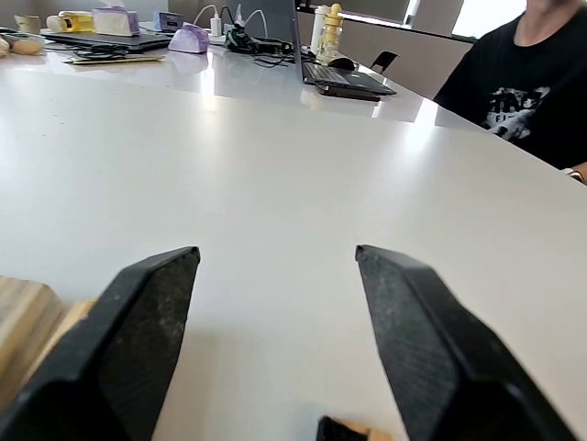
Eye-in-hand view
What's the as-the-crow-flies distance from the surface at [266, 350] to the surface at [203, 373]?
Around 0.027 m, point to point.
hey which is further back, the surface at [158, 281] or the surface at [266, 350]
The surface at [266, 350] sits farther back.
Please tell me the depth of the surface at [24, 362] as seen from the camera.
It's roughly 0.096 m from the lens.
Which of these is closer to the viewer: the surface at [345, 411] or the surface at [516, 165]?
The surface at [345, 411] sits closer.
